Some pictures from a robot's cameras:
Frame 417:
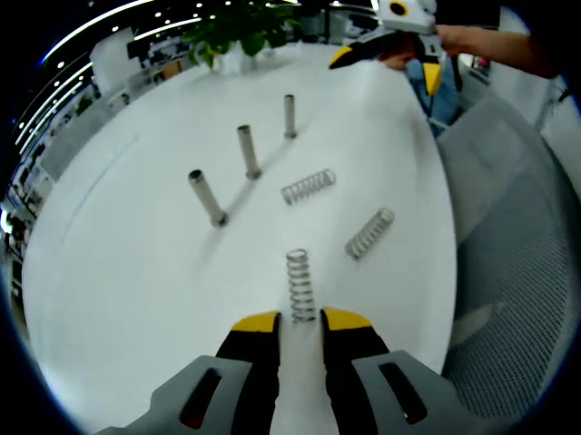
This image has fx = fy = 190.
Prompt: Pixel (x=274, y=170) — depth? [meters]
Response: I'd say 0.197 m.

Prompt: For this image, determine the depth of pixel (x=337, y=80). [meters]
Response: Approximately 0.392 m.

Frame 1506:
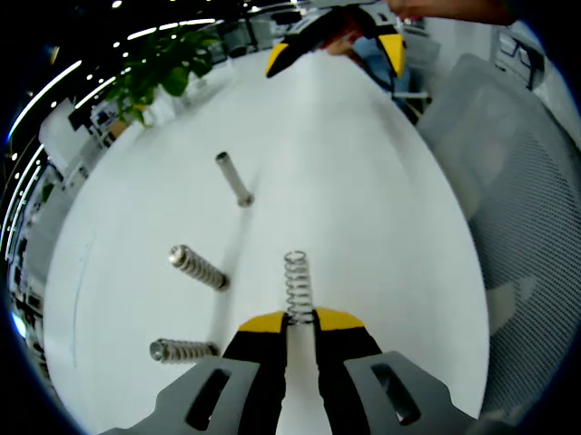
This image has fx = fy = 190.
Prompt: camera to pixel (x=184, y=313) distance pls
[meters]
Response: It's roughly 0.129 m from the lens.

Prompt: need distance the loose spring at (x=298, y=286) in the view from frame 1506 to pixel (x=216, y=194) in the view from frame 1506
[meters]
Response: They're about 0.134 m apart.

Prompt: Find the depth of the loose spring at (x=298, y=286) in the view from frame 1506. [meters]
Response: Close to 0.129 m.

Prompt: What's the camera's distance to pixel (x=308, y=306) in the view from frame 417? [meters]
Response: 0.124 m, roughly.

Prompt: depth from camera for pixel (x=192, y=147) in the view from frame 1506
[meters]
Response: Somewhere near 0.274 m.

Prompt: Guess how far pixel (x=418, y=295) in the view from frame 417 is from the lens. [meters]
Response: The depth is 0.124 m.

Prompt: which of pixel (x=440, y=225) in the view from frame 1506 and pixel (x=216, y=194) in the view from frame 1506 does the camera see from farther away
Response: Probably pixel (x=216, y=194) in the view from frame 1506.

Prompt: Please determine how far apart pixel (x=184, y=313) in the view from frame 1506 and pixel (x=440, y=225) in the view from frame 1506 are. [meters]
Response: Roughly 0.233 m.

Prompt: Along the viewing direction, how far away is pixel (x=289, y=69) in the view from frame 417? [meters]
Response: Roughly 0.461 m.

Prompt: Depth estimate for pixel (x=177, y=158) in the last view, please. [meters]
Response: The depth is 0.265 m.

